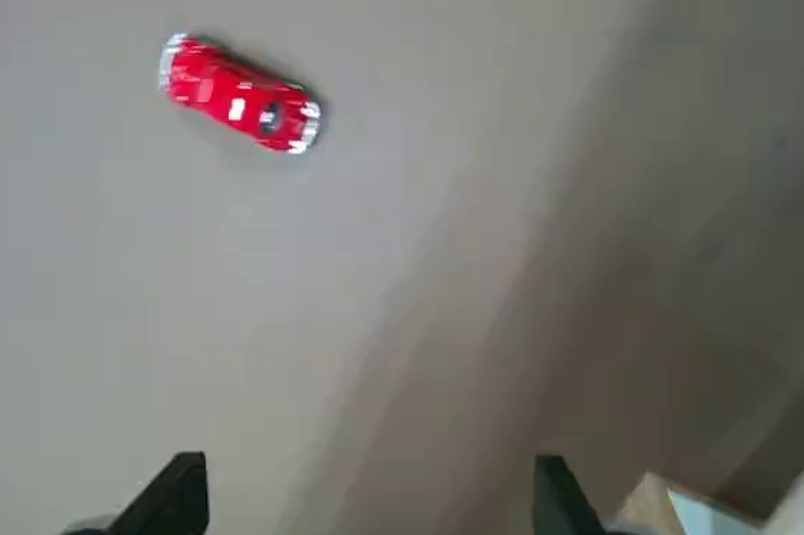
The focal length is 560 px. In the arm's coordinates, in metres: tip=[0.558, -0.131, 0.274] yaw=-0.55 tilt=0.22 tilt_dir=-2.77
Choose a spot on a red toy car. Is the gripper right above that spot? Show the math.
Red toy car: at (242, 92)
Going straight down, the gripper lands at: (446, 243)
Offset right in the image ≈ -0.136 m
Offset up in the image ≈ 0.108 m
Image right, in the arm's axes = (cos(yaw), sin(yaw)) = (cos(-0.55), sin(-0.55)) = (0.853, -0.523)
Image up, in the arm's axes = (-sin(yaw), cos(yaw)) = (0.523, 0.853)
Move = offset right × image right + offset up × image up = -0.136 × (0.853, -0.523) + 0.108 × (0.523, 0.853) = (-0.060, 0.163) m
New position = tip + move = (0.558, -0.131) + (-0.060, 0.163) = (0.498, 0.032) m
Length of the move = √((-0.060)² + 0.163²) = 0.174 m
Lined up (within 0.02 m)? 0.174 ≥ 0.02, so no
